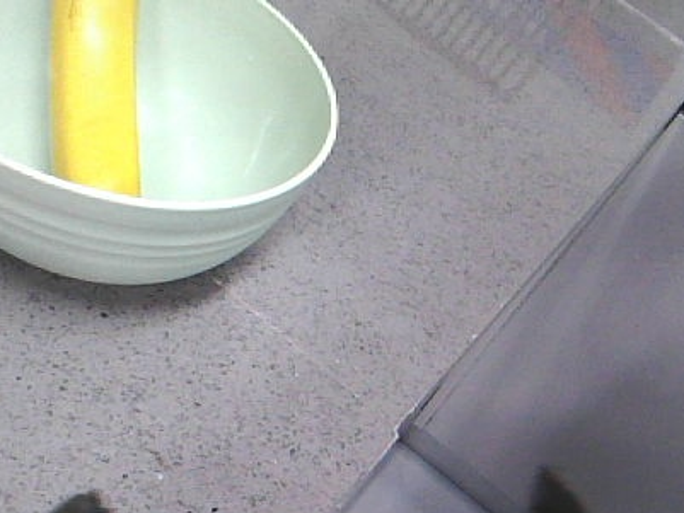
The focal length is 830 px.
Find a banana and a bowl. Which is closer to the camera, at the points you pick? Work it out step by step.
Banana: at (92, 55), depth ≈ 39.0 cm
Bowl: at (236, 101), depth ≈ 44.2 cm
Depths: 39.0 < 44.2
Closer: banana
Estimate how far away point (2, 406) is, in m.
0.345
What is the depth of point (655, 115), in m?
0.739
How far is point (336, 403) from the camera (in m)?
0.411
